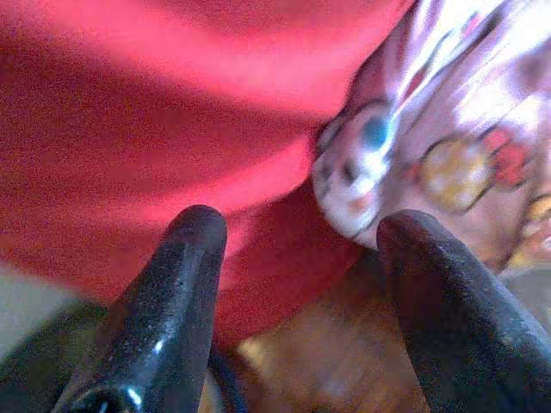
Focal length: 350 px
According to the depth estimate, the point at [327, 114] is 281 mm from the camera.
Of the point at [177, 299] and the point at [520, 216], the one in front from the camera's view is the point at [177, 299].
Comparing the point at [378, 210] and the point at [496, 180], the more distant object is the point at [378, 210].
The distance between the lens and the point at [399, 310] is 91 mm.
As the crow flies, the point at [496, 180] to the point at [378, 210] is 106 mm.
